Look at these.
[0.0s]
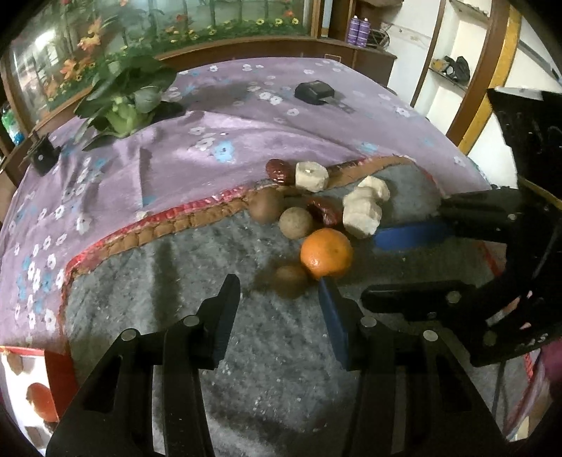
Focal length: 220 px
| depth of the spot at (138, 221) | 14.9 centimetres |
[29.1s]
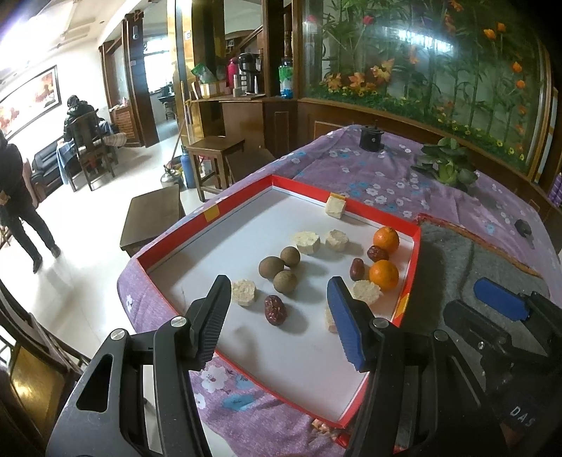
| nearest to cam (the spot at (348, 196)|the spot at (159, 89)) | the spot at (348, 196) |
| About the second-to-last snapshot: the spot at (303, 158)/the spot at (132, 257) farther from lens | the spot at (303, 158) |
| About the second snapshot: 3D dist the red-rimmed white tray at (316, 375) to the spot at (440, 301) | 17.2 centimetres |
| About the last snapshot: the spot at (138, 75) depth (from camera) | 217.2 centimetres |
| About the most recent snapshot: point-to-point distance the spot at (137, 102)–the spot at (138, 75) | 45.6 centimetres |
